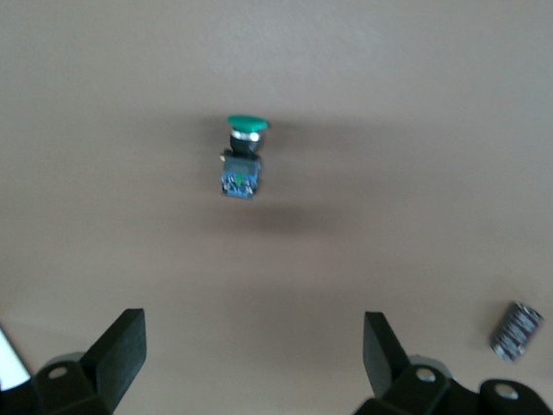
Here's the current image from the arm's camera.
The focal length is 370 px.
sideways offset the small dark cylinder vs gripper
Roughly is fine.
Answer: 11 in to the right.
